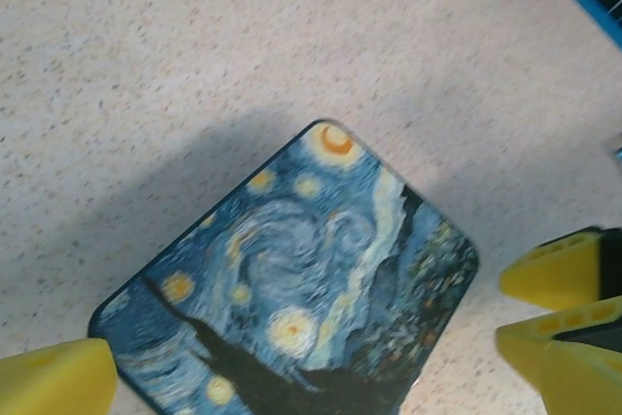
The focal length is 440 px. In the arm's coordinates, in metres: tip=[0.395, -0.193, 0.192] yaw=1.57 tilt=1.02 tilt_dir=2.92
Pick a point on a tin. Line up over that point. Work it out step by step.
Tin: at (298, 295)
Where the gripper would land: (244, 404)
Error right in the image ~ 0.021 m
Error up in the image ~ 0.048 m
Image right, in the arm's axes = (cos(yaw), sin(yaw)) = (cos(1.57), sin(1.57)) = (0.001, 1.000)
Image up, in the arm's axes = (-sin(yaw), cos(yaw)) = (-1.000, 0.001)
Move = error right * image right + error up * image up = 0.021 * (0.001, 1.000) + 0.048 * (-1.000, 0.001) = (-0.048, 0.021) m
New position = tip + move = (0.395, -0.193) + (-0.048, 0.021) = (0.347, -0.172) m
Length of the move = sqrt((-0.048)**2 + 0.021**2) = 0.052 m
Lined up to begin with (within 0.02 m)? 0.052 >= 0.02, so no
